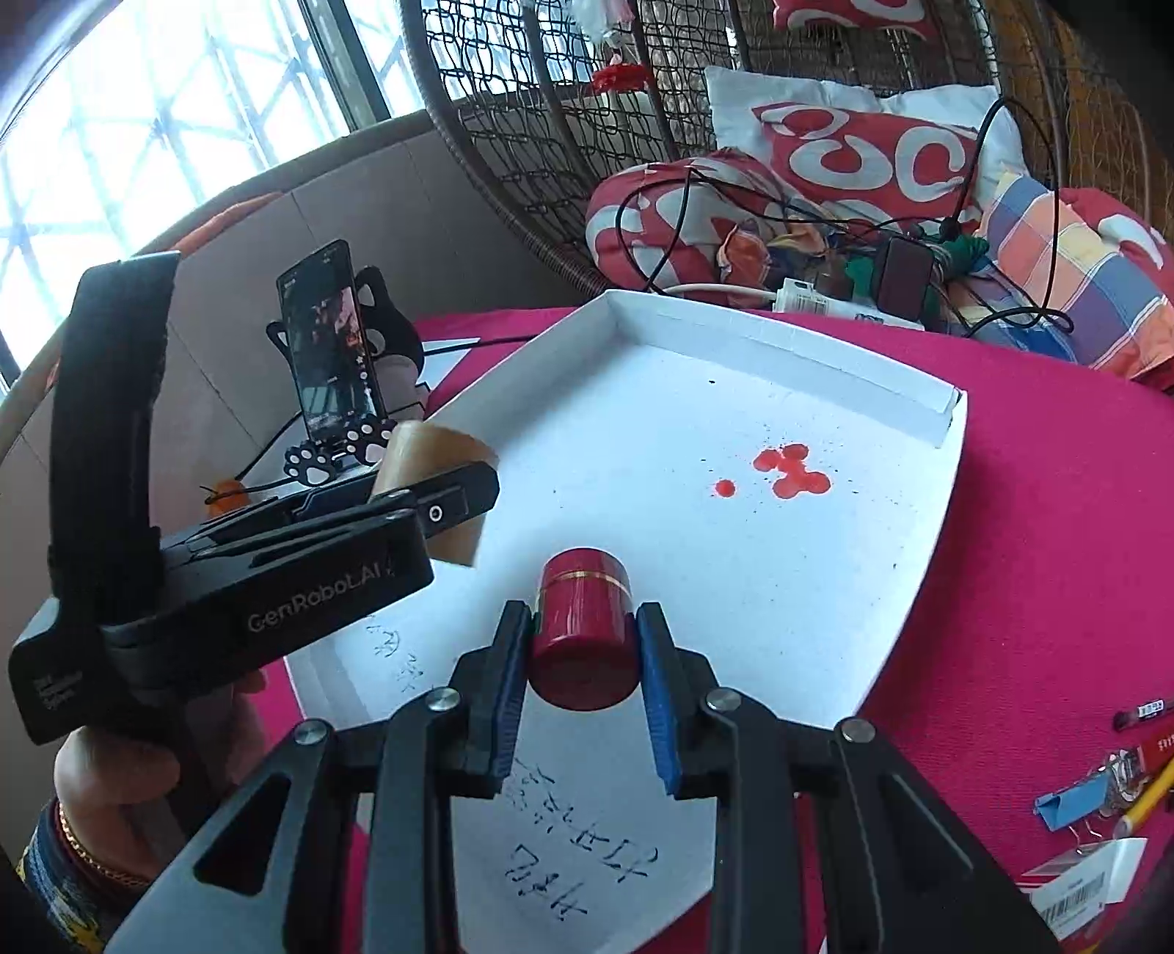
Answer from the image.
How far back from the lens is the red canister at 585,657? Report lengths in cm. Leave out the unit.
9.7

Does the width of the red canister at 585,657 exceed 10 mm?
Yes.

